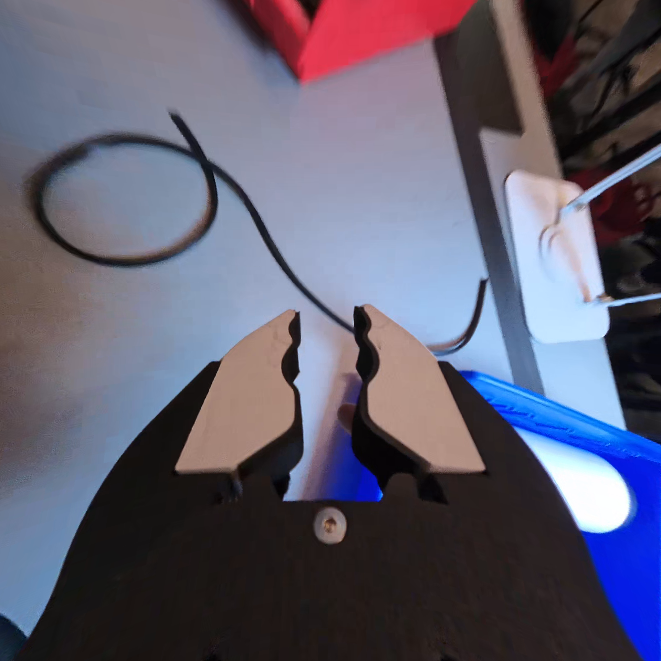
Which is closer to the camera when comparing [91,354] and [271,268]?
[91,354]

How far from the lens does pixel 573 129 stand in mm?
1798

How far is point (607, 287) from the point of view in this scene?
5.470 feet

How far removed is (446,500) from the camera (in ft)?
0.186

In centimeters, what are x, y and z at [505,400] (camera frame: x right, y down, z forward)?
(12.0, 4.8, 18.9)

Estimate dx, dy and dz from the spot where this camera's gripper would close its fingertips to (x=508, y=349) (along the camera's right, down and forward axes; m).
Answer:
(0.208, 0.030, 0.179)

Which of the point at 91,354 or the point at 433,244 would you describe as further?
the point at 433,244

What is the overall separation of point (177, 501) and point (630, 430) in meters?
2.372

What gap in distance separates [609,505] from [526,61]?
0.584 metres

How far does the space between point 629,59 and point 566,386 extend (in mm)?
2602

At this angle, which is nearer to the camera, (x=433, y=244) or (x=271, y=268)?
(x=271, y=268)

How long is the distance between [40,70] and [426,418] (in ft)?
1.085

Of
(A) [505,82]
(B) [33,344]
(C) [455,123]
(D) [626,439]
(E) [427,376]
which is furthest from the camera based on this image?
(A) [505,82]

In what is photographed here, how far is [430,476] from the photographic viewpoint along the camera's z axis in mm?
62

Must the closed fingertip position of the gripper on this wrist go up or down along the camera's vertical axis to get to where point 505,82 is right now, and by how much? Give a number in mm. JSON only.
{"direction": "up", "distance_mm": 340}

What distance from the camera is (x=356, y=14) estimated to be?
0.227 metres

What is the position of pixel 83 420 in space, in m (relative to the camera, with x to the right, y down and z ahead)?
(-0.158, 0.058, 0.177)

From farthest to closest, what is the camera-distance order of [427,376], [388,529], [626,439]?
[626,439]
[427,376]
[388,529]

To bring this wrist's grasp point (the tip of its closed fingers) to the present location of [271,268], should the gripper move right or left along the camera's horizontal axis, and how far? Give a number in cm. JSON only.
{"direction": "left", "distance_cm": 5.0}

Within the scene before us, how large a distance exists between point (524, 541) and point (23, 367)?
254 millimetres

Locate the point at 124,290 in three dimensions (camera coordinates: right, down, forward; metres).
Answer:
(-0.144, -0.028, 0.195)

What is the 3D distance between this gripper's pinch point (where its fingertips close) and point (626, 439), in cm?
26.0

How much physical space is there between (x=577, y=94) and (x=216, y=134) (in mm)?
2767

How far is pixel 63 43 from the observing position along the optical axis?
7.95 inches

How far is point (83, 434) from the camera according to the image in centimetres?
17.6

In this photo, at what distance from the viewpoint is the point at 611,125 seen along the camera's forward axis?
1377mm

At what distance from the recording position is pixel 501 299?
0.329 meters
